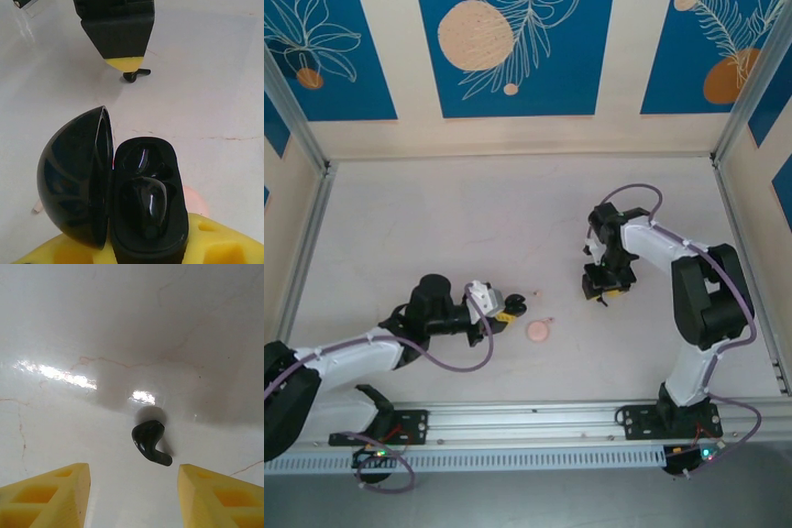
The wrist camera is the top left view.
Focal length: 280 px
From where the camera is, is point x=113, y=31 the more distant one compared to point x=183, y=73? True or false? false
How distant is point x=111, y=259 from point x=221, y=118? approximately 23.1 cm
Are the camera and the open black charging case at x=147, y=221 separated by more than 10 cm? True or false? false
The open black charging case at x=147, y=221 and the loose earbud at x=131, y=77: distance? approximately 25.4 cm
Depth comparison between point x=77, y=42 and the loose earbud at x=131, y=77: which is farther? point x=77, y=42
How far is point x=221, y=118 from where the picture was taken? approximately 27.5 cm
